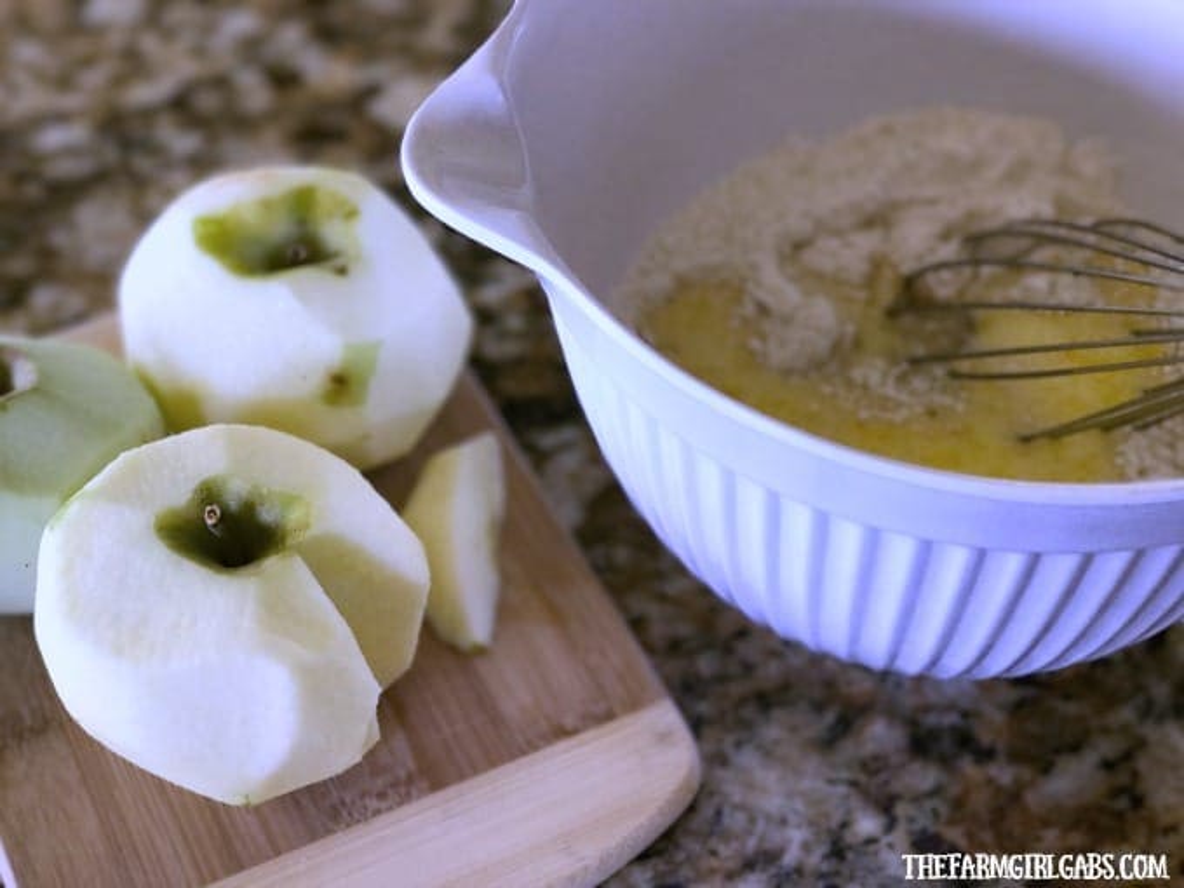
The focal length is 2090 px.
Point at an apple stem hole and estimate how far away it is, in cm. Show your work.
Pixel: (234, 523)
Endpoints: (157, 530), (309, 516)
Span in the image = √((309 - 157)² + (530 - 516)²) = 153 px
Physical span ≈ 2.9 cm
Depth = focal length · physical span / span in the image = 2090 · 2.9 / 153 = 39.6 cm
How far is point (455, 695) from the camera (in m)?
0.428
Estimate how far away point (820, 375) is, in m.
0.446
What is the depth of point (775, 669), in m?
0.441
